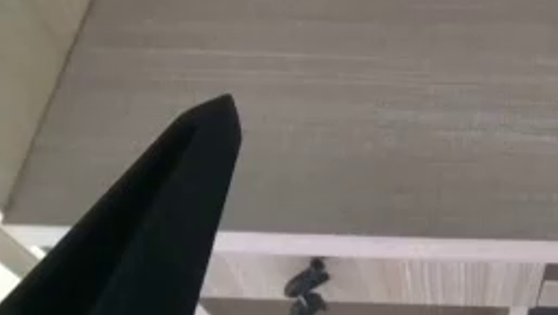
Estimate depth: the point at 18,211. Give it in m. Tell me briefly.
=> I'd estimate 0.436 m.
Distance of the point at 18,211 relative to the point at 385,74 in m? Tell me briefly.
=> About 0.223 m.
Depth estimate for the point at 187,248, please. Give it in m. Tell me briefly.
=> Roughly 0.111 m from the viewpoint.
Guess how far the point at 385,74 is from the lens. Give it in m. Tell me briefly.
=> That's 0.437 m.
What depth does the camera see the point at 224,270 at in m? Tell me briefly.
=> Depth: 0.468 m.
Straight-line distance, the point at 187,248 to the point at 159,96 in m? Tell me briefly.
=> My estimate is 0.356 m.
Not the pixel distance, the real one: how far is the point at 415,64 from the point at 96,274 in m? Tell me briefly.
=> ~0.365 m
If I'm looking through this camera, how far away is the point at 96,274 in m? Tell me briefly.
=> The depth is 0.095 m.
